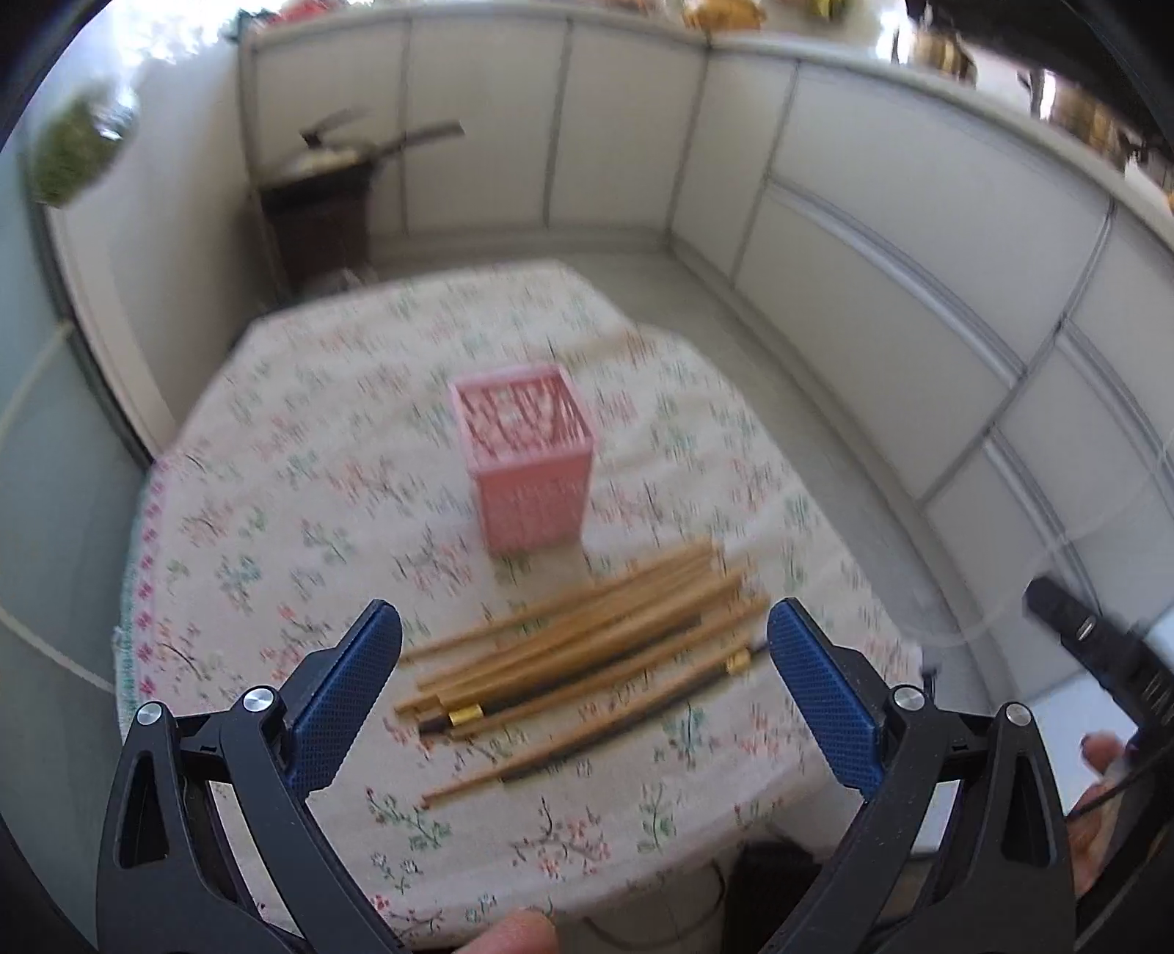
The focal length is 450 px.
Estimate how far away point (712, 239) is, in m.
1.084
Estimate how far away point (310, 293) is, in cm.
68.9
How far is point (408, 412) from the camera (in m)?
0.379
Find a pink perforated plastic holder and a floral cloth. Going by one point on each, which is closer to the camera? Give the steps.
Pink perforated plastic holder: pixel (515, 485), depth ~ 25.3 cm
Floral cloth: pixel (312, 488), depth ~ 31.7 cm
Compare the depths: 25.3 < 31.7
Closer to the camera: pink perforated plastic holder
